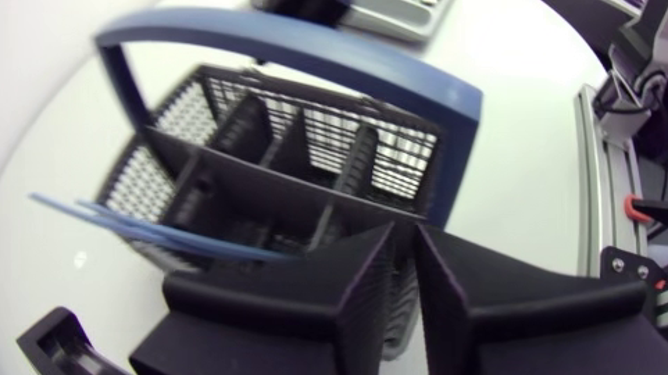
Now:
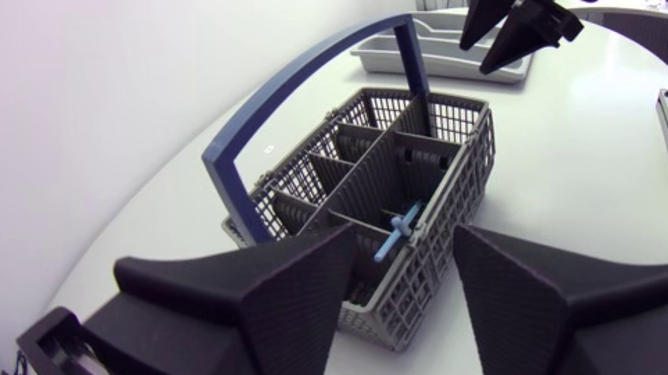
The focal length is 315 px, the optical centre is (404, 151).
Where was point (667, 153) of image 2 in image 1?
[578, 158]
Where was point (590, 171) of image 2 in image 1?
[487, 169]
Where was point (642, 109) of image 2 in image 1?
[558, 98]
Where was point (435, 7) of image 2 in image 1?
out of view
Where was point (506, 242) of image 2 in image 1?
on the gripper
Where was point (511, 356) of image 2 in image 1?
on the gripper
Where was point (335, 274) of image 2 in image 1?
on the gripper
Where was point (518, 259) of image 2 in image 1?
on the gripper
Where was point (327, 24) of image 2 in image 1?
out of view
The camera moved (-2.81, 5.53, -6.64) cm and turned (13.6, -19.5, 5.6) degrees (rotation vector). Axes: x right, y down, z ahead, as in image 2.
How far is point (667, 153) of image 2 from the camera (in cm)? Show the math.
In image 1: (578, 158)
Lens distortion: too large to triangulate
Estimated depth ≈ 33.7 cm
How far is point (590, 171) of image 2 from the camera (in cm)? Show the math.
In image 1: (487, 169)
Lens distortion: too large to triangulate
Estimated depth ≈ 34.7 cm
